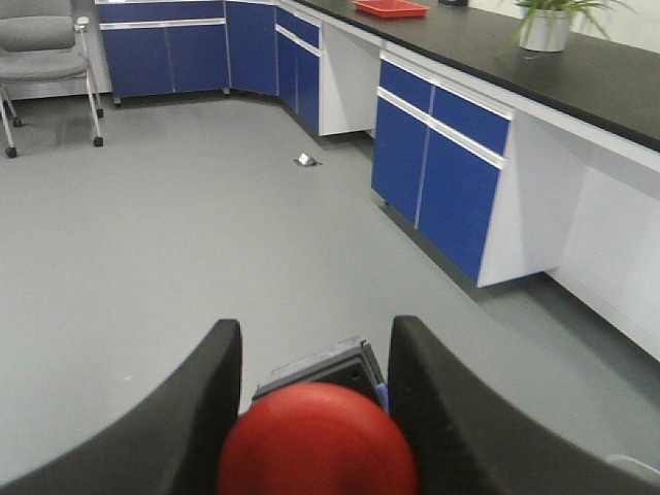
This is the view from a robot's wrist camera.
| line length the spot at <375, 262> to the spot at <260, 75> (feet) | 6.7 |
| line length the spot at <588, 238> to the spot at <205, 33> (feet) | 8.9 |
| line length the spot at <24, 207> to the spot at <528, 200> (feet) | 6.6 |
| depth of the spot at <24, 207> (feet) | 7.3 |
